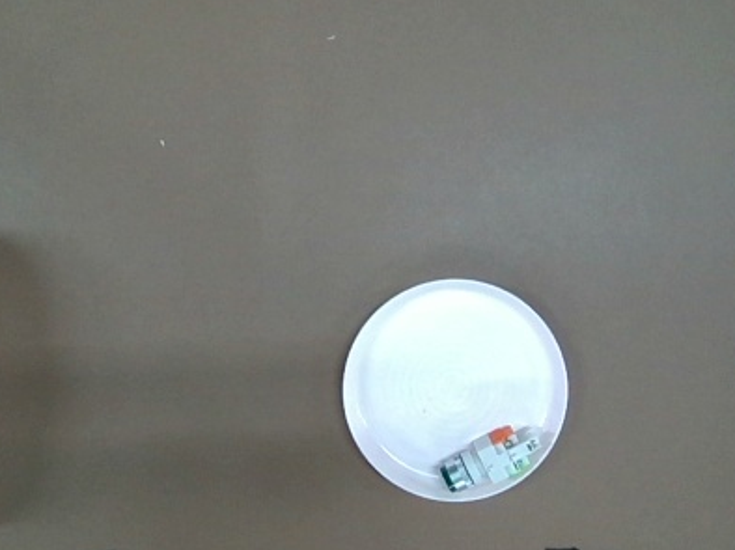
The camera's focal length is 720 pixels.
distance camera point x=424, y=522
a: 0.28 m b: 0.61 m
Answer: b
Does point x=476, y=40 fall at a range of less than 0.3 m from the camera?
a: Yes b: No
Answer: b
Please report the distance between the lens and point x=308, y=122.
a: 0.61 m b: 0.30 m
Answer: a
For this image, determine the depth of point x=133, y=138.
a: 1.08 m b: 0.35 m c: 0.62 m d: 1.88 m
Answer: c
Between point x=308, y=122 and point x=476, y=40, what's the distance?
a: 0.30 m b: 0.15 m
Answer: b
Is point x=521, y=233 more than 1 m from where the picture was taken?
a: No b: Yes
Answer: a
